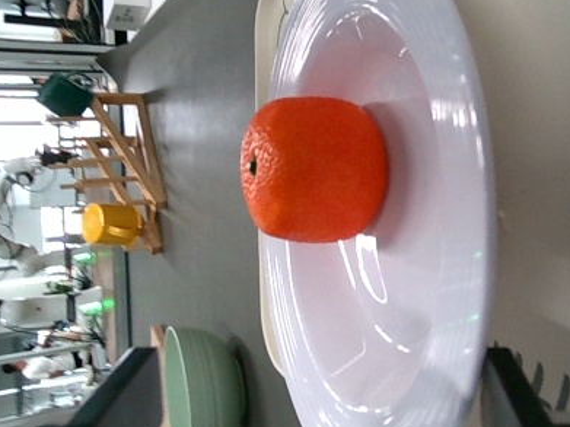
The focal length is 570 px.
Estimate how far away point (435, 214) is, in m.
0.232
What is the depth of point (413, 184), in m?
0.244
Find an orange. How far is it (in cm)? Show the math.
Pixel: (315, 159)
Edge pixels: (241, 169), (387, 169)
Span in the image = 387 - 241 = 146 px
Physical span ~ 6.5 cm
Distance from the camera = focal length * physical span / span in the image = 570 * 6.5 / 146 = 25.4 cm
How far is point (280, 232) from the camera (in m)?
0.246
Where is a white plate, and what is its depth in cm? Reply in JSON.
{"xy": [379, 312], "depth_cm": 27.2}
